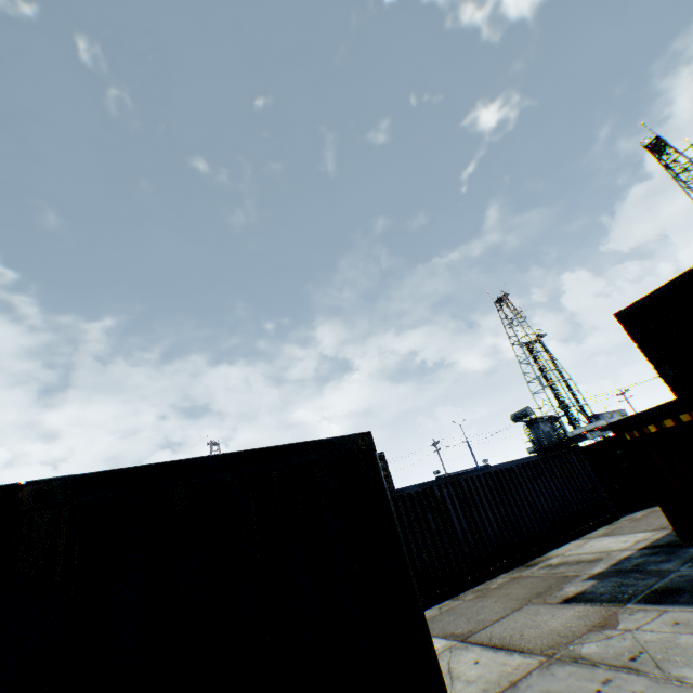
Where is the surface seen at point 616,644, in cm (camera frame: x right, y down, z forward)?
(367, 406, 471)

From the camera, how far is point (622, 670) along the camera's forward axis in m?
4.11

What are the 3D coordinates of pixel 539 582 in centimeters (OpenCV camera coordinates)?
(478, 582, 856)

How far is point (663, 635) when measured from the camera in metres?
4.61

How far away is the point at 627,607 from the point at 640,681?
2425 mm

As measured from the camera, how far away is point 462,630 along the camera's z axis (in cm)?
687

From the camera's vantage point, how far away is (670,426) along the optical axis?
8.60 meters

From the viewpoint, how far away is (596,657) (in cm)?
455

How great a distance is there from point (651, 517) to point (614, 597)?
8.55 metres

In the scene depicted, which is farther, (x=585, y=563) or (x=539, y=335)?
(x=539, y=335)

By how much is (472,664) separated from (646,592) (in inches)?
136

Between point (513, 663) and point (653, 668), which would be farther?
point (513, 663)

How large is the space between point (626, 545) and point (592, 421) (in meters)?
52.8

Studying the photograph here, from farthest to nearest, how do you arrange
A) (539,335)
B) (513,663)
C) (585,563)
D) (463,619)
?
(539,335), (585,563), (463,619), (513,663)

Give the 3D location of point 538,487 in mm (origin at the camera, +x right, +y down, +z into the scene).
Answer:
(7185, 5282, 12953)

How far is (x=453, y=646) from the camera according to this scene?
6230mm

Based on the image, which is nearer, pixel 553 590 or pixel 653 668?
pixel 653 668

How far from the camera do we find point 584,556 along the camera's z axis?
975 centimetres

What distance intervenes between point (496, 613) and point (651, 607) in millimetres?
2864

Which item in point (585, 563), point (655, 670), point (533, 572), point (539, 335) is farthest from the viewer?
point (539, 335)

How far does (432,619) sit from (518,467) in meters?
6.94

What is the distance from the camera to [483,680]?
15.8ft

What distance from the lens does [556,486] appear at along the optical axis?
1332cm
